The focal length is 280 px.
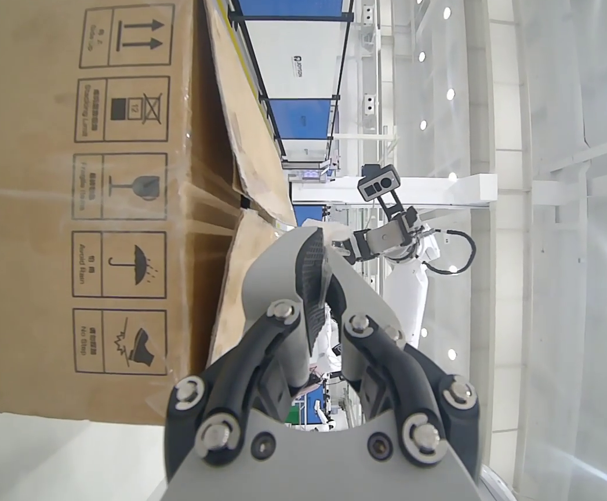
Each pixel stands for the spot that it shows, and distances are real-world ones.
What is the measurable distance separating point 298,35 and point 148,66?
3424mm

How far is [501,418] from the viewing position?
4.984m

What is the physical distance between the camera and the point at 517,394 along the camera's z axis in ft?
16.258

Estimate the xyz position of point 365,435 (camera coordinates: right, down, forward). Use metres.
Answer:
(0.014, 0.042, 0.061)

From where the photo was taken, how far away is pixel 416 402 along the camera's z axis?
64 mm

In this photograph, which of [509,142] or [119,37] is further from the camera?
[509,142]

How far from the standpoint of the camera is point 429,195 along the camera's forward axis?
17.671ft

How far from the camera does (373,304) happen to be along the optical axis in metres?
0.099

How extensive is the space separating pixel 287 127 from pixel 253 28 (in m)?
2.231

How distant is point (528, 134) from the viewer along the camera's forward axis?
4.728m

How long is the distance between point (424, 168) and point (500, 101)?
2.174 meters

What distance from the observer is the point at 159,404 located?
0.466 ft

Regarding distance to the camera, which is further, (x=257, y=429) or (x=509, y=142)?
(x=509, y=142)

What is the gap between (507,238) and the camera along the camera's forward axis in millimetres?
4902

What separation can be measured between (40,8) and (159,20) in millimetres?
69

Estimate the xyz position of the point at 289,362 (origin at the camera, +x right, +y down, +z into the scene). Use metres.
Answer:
(-0.005, 0.038, 0.093)

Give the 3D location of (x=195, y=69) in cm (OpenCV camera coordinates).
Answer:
(-5.6, -9.4, 14.5)

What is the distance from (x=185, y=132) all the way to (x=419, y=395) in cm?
14.9

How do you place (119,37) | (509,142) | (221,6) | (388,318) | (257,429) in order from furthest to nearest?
(509,142) → (221,6) → (119,37) → (388,318) → (257,429)

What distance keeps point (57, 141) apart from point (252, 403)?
0.533ft

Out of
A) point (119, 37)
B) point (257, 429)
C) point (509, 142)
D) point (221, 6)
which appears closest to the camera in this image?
point (257, 429)

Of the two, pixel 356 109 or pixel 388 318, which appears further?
pixel 356 109

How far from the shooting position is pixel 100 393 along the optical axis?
5.68 inches
